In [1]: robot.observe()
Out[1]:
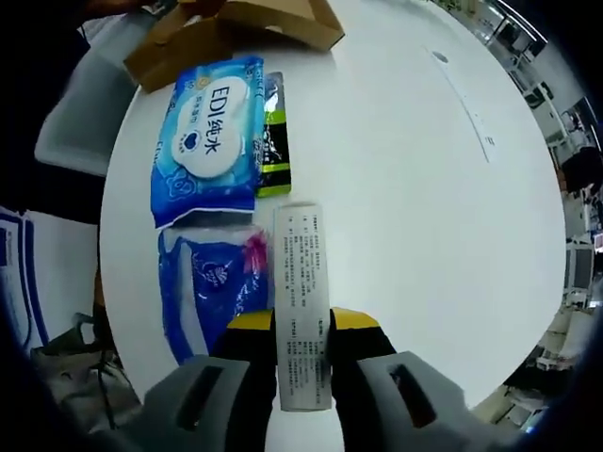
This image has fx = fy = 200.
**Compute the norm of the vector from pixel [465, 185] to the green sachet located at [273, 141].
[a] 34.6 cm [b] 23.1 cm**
b

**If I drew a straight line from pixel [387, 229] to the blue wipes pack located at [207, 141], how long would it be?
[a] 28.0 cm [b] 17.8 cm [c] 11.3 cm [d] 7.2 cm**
b

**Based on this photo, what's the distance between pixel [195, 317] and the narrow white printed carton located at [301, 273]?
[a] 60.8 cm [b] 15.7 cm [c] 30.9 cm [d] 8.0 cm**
d

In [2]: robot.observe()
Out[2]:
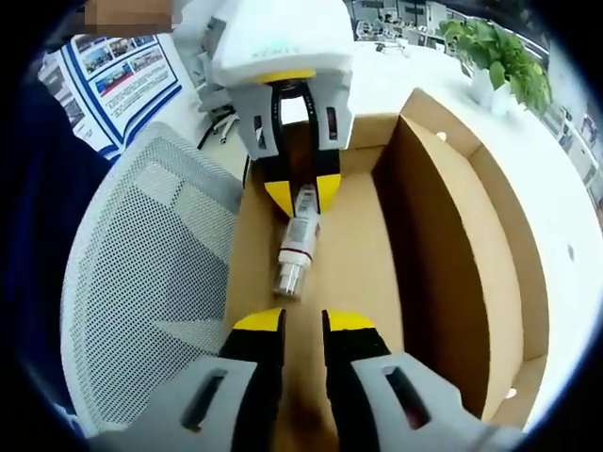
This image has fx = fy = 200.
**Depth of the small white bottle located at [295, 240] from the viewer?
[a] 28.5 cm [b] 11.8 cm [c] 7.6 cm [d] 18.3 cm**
d

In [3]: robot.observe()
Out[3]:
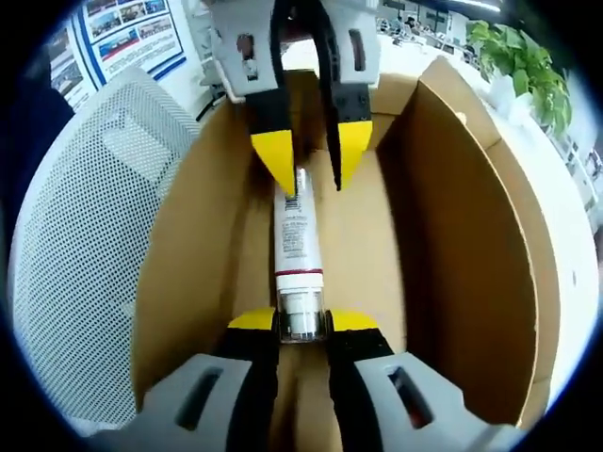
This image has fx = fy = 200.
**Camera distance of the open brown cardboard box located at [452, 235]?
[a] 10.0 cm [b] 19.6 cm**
a

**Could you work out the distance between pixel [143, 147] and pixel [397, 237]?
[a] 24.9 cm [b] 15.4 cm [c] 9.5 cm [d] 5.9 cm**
a

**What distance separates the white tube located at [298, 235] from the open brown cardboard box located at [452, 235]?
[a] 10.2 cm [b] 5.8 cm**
a

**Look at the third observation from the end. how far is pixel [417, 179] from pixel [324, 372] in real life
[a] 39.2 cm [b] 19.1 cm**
b

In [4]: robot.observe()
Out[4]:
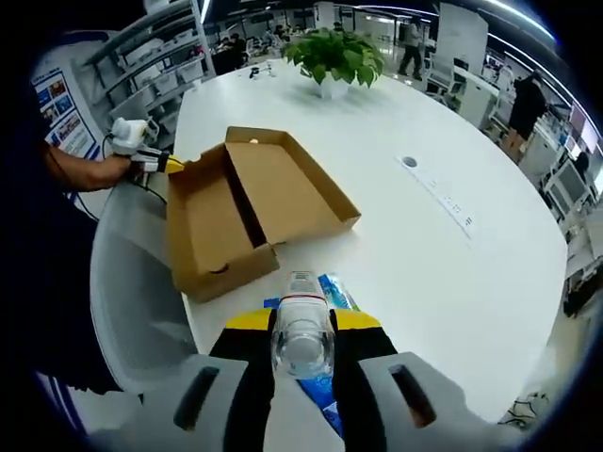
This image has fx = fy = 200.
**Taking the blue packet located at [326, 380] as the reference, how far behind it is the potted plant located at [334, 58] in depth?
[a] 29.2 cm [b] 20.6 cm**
a

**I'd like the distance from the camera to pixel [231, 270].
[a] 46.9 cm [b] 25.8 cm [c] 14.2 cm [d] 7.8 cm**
b

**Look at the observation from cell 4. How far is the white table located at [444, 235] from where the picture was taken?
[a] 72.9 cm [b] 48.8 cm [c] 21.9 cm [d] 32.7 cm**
d

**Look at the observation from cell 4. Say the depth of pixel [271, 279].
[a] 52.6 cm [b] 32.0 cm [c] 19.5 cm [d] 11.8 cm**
b

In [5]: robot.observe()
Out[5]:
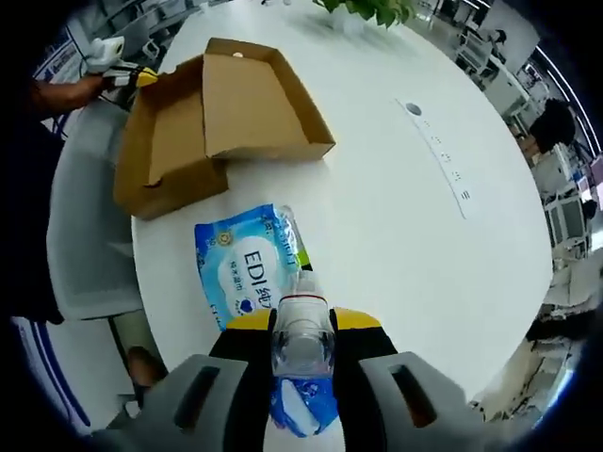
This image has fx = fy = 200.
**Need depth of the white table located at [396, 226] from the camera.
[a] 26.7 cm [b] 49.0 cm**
a

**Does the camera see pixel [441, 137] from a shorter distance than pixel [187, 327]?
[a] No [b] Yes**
a

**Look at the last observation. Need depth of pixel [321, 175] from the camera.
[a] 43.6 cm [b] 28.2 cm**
b

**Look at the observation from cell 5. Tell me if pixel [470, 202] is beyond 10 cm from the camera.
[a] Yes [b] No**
a

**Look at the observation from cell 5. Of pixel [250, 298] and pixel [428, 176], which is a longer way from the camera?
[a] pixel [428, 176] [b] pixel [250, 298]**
a

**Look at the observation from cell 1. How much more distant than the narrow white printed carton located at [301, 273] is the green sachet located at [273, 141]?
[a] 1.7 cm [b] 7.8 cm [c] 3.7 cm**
b

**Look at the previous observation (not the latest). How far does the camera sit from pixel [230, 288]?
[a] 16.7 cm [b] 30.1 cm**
b

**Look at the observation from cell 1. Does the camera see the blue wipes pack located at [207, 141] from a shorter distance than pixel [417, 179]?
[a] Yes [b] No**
a

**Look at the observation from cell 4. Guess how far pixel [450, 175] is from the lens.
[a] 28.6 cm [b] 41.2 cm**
b

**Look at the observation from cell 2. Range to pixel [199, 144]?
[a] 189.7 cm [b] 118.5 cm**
a

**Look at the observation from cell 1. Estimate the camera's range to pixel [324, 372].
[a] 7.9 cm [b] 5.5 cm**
a

